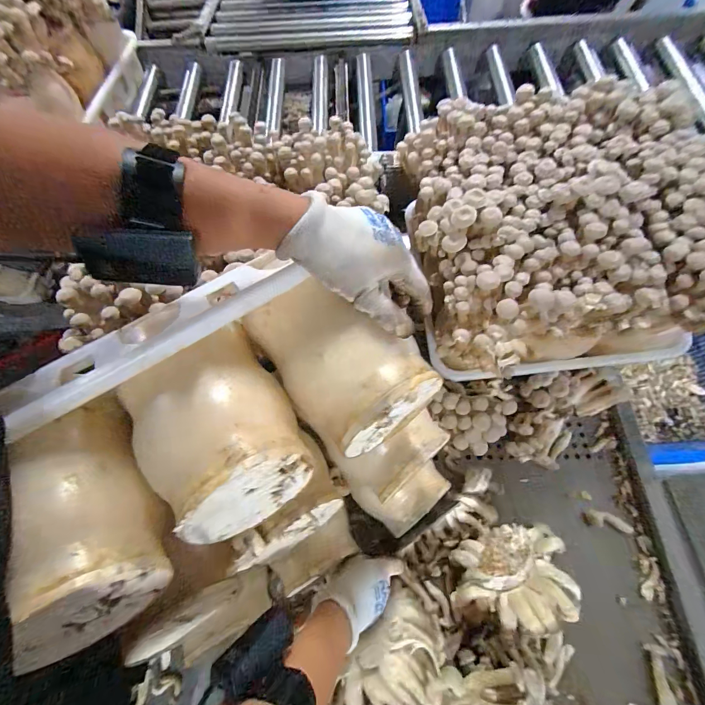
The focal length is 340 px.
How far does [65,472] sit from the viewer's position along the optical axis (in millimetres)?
244

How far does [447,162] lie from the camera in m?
0.607

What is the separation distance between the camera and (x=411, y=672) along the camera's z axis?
0.398m

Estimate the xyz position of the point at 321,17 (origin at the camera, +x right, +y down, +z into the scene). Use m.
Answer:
(-0.112, -1.166, 1.217)

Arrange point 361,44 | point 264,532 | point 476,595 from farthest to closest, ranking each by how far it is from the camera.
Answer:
point 361,44
point 476,595
point 264,532

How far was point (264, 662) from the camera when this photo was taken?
0.949 ft

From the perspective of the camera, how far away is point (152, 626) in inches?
11.68

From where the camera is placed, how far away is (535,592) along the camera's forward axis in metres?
0.436

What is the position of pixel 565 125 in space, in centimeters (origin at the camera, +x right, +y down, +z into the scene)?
(34.5, -36.8, 57.3)

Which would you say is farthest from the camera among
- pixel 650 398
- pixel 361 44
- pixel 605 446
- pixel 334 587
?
pixel 361 44

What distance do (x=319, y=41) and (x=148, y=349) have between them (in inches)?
51.90

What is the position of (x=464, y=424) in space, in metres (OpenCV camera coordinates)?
(0.184, 0.122, 0.563)

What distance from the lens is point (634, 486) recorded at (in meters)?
0.623

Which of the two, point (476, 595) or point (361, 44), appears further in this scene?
point (361, 44)

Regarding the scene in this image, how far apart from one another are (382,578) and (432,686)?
0.384 feet

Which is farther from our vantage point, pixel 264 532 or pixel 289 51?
pixel 289 51

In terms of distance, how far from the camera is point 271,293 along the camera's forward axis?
11.46 inches

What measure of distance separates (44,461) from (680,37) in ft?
5.932

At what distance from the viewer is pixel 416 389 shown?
0.905 ft

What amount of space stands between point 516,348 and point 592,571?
41.8 centimetres

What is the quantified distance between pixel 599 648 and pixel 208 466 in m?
0.710

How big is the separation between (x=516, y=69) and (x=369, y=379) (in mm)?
1346

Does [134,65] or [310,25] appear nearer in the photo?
[134,65]
